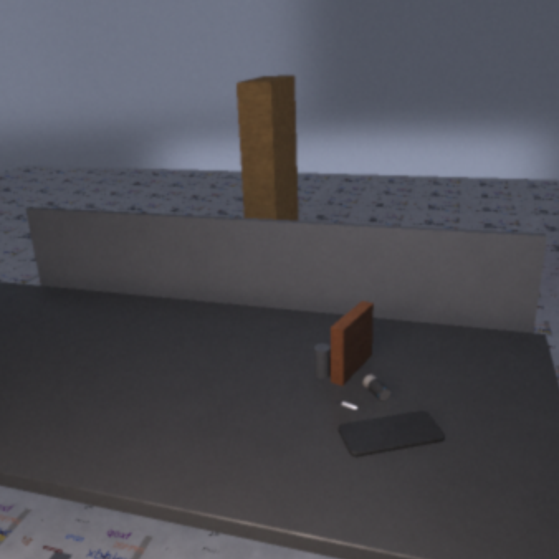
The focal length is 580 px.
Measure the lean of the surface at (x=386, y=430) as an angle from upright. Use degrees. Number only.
90
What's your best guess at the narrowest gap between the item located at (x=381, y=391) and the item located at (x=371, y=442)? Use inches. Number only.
1.8
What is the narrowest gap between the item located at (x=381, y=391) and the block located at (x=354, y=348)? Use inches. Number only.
1.4
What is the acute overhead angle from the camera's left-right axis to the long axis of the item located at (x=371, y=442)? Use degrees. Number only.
12
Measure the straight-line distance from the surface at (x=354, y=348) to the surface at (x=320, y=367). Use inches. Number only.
2.9
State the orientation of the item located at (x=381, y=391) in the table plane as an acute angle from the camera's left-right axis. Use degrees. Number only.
65
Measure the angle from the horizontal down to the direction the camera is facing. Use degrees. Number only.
23
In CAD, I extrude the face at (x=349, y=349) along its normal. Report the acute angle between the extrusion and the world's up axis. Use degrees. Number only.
90
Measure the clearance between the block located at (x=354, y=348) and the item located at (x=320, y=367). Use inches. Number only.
0.4
